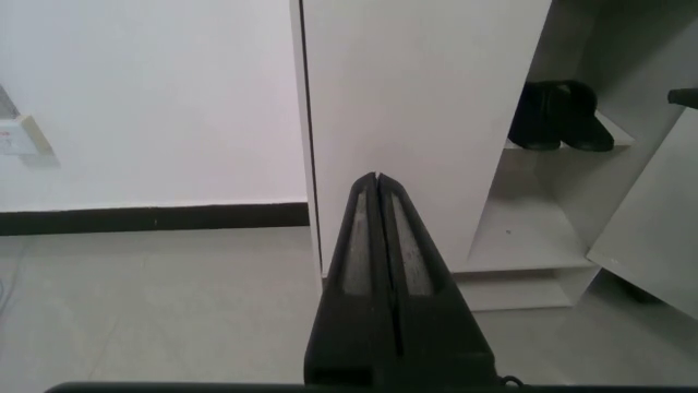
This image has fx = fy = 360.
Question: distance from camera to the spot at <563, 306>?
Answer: Somewhere near 783 millimetres.

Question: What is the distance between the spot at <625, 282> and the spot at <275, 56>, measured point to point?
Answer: I get 943 millimetres.

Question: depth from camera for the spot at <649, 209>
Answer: That's 560 millimetres.

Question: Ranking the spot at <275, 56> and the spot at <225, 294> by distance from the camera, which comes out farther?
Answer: The spot at <225, 294>.

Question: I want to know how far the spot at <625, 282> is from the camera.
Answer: Estimated at 824 millimetres.

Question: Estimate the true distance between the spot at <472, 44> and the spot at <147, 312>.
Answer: About 791 millimetres, straight-line.

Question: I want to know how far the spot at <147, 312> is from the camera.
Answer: Roughly 753 millimetres from the viewpoint.

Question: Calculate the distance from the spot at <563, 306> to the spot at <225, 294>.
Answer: About 761 millimetres, straight-line.

